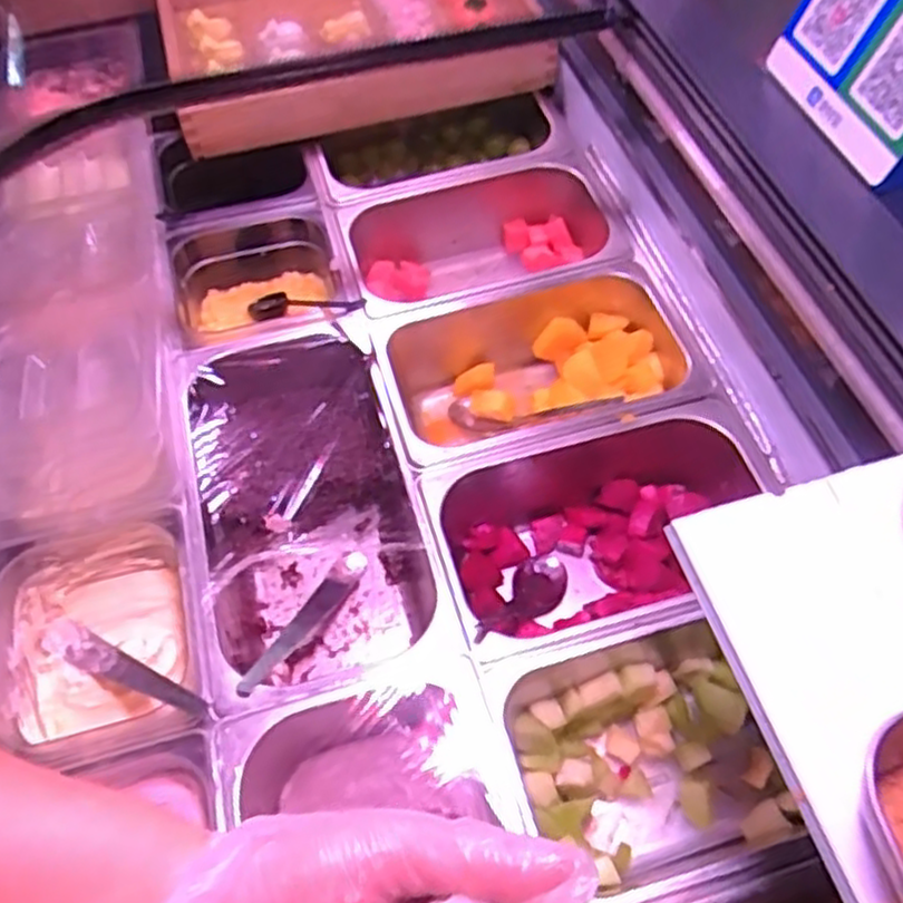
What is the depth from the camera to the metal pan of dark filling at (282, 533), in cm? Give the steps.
Opposite edges: (243, 348), (320, 682)
Actual size parallel to the image plane ≈ 28.1 cm
Apparent size = sqrt((320 - 243)^2 + (682 - 348)^2) = 343 px
Focal length ≈ 810 px
Distance = focal length * actual size / apparent size = 810 * 28.1 / 343 = 66.4 cm
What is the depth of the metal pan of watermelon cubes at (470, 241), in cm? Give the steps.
Opposite edges: (355, 264), (600, 207)
Actual size parallel to the image plane ≈ 25.3 cm
Apparent size = sqrt((600 - 355)^2 + (264 - 207)^2) = 252 px
Distance = focal length * actual size / apparent size = 810 * 25.3 / 252 = 81.3 cm
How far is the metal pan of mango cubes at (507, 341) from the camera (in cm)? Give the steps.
Opposite edges: (390, 398), (686, 325)
Actual size parallel to the image plane ≈ 27.1 cm
Apparent size = sqrt((686 - 390)^2 + (398 - 325)^2) = 305 px
Distance = focal length * actual size / apparent size = 810 * 27.1 / 305 = 72.0 cm
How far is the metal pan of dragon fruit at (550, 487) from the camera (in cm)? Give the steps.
Opposite edges: (443, 571), (770, 473)
Actual size parallel to the image plane ≈ 26.8 cm
Apparent size = sqrt((770 - 443)^2 + (571 - 473)^2) = 341 px
Distance = focal length * actual size / apparent size = 810 * 26.8 / 341 = 63.7 cm
